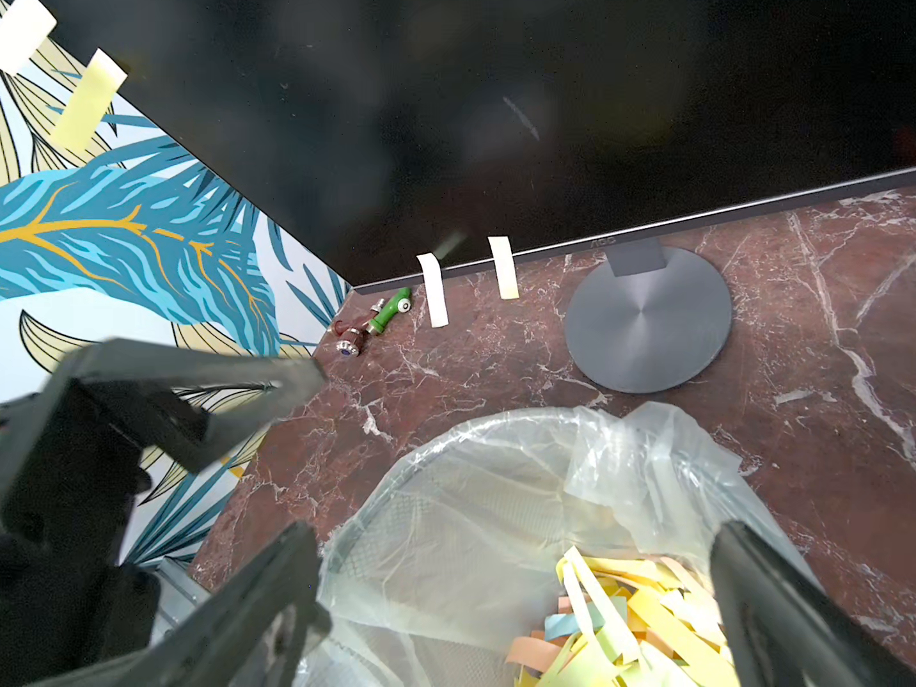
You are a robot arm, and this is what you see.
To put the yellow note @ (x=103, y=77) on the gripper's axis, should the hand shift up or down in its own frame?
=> up
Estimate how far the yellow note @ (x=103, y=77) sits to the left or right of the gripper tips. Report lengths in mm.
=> left by 302 mm
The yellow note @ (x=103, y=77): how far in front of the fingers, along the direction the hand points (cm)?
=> ~28.2 cm
